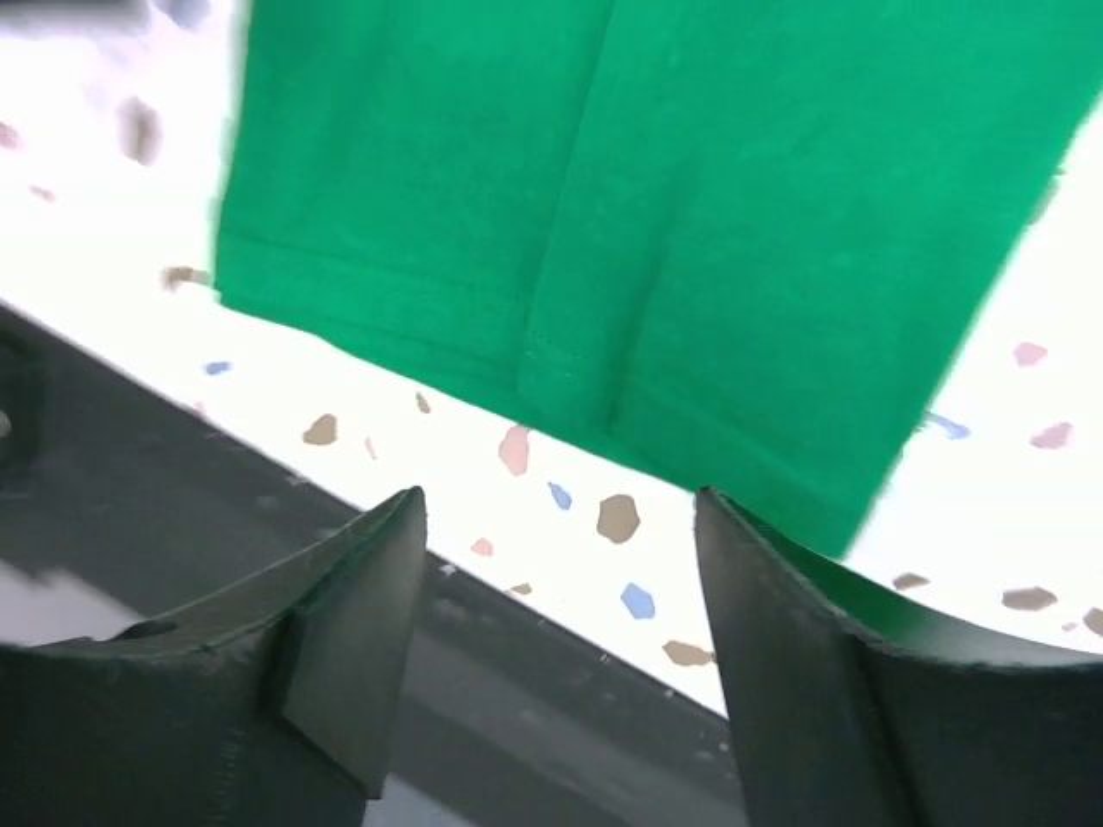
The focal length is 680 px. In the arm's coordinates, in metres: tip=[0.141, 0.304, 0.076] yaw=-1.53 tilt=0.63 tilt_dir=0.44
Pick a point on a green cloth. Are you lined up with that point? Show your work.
Green cloth: pixel (695, 236)
Spot straight below the gripper: (618, 423)
Offset right in the image ≈ 0.020 m
Offset up in the image ≈ 0.055 m
Image right, in the arm's axes = (cos(yaw), sin(yaw)) = (cos(-1.53), sin(-1.53)) = (0.041, -0.999)
Image up, in the arm's axes = (-sin(yaw), cos(yaw)) = (0.999, 0.041)
Move = offset right × image right + offset up × image up = 0.020 × (0.041, -0.999) + 0.055 × (0.999, 0.041) = (0.056, -0.018) m
New position = tip + move = (0.141, 0.304) + (0.056, -0.018) = (0.197, 0.286) m
Length of the move = √(0.056² + (-0.018)²) = 0.059 m
Lined up (within 0.02 m)? 0.059 ≥ 0.02, so no
